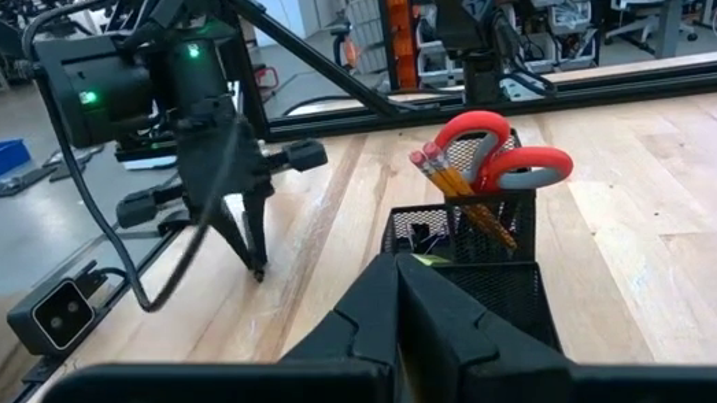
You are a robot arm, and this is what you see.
<question>Estimate the distance from the camera to pixel <535, 128>. Report lengths in m. A rough figure will do.</question>
<answer>About 0.58 metres.</answer>
<question>Depth of pixel <239, 185> from the viewer in m? A rough figure will do.</question>
<answer>About 0.33 metres.</answer>
<question>Of pixel <178, 314> and pixel <620, 285>, which sits deeper in the scene?</question>
<answer>Pixel <178, 314>.</answer>
<question>From where this photo was taken, how far away is pixel <136, 315> in m? A rough figure will do.</question>
<answer>About 0.38 metres.</answer>
